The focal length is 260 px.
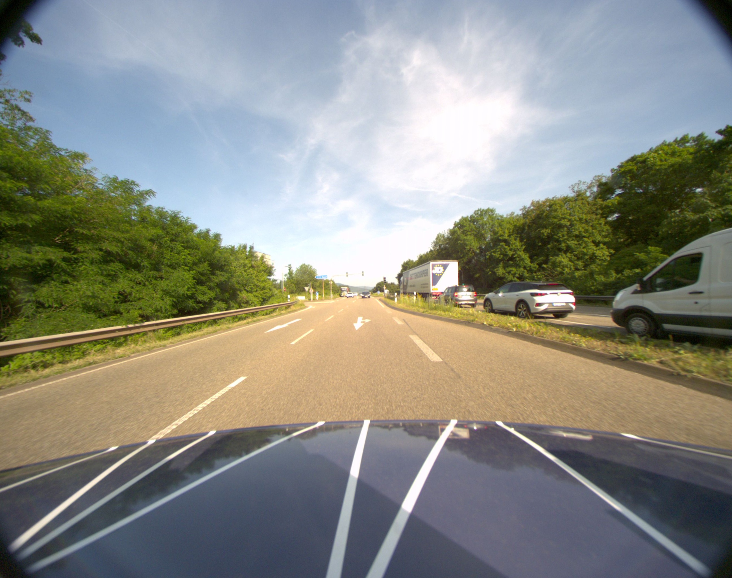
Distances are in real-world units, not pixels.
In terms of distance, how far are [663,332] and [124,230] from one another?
58.4 feet

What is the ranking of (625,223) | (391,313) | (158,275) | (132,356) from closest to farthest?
1. (132,356)
2. (158,275)
3. (391,313)
4. (625,223)

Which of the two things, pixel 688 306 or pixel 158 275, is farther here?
pixel 158 275

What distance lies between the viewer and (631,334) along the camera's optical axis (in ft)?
21.1

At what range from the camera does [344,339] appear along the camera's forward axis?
350 inches

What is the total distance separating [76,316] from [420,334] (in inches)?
489

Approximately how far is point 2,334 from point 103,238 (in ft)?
14.6

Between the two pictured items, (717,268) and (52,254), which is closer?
(717,268)

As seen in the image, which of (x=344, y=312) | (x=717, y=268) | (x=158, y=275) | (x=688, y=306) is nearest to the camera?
(x=717, y=268)

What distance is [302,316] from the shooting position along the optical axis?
1832 centimetres

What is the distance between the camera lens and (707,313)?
16.3ft

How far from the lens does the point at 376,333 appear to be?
975cm

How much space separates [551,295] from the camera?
10029 mm

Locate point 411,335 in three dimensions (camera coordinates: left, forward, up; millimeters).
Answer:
(-1554, 9012, -1543)

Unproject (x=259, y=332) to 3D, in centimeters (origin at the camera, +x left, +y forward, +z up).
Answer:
(474, 1133, -177)

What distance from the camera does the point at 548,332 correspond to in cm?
760

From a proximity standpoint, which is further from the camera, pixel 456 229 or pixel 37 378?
pixel 456 229

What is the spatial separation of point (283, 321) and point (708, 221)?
1102 inches

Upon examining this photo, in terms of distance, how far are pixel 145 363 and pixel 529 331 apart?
10.8 meters

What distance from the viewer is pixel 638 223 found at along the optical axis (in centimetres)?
3273

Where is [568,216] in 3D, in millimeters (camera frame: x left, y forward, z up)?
(-25116, 32155, 9472)

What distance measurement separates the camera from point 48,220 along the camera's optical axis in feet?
30.8

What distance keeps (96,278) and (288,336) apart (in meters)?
9.10
